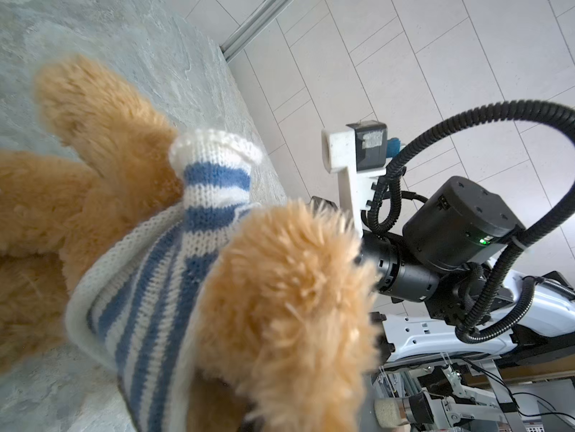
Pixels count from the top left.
Seen from the camera, the sleeve at column 215, row 156 lies at a depth of 89 millimetres.
In camera coordinates, the spot at column 50, row 37 has a depth of 280 millimetres.
In the comparison between the spot at column 71, row 410 and the spot at column 135, row 36, the closer to the camera is the spot at column 71, row 410.
The camera is separated from the spot at column 391, row 205 by 228 millimetres.
Of the spot at column 470, row 396 and the spot at column 216, row 187, nearest the camera position is the spot at column 216, row 187.
Seen from the camera, the spot at column 143, row 49 lies at a depth of 415 millimetres.
